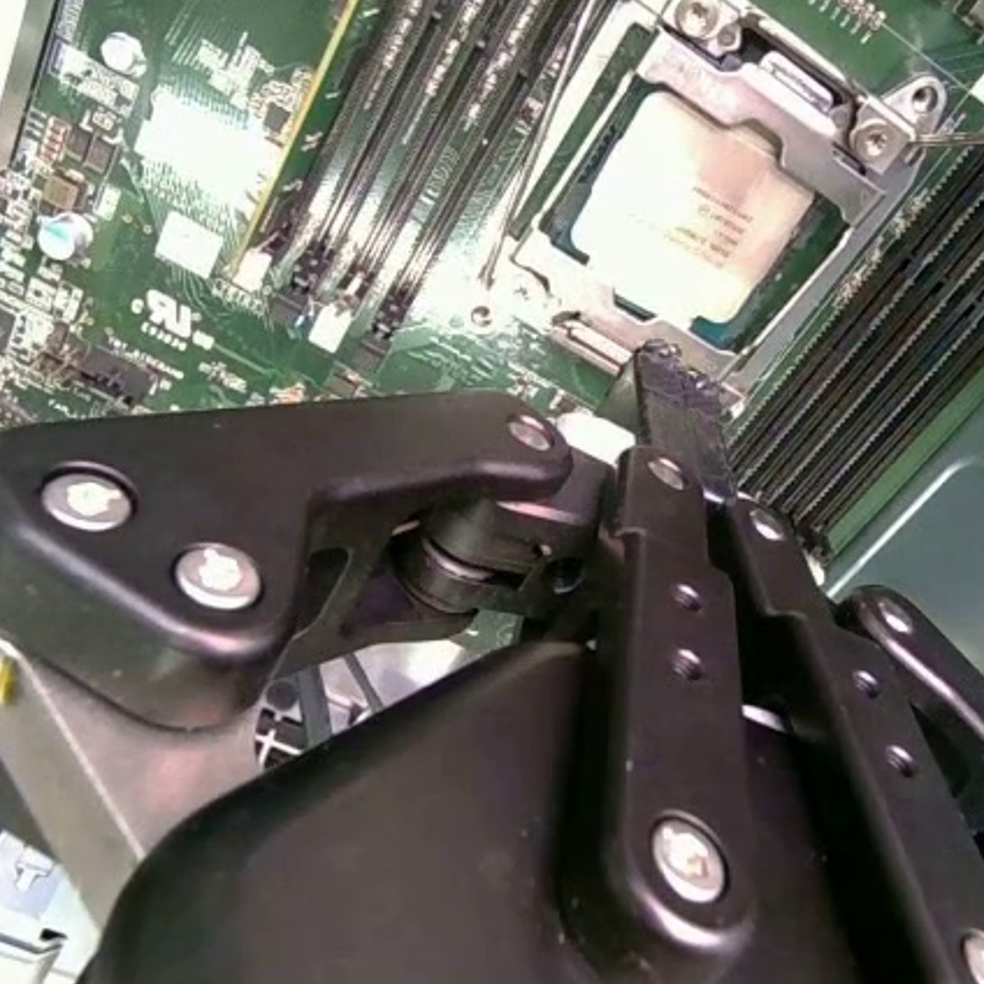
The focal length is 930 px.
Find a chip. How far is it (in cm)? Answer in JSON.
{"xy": [690, 216], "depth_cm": 20.1}
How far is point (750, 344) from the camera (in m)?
0.222
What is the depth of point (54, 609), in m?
0.065
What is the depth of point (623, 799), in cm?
6.4
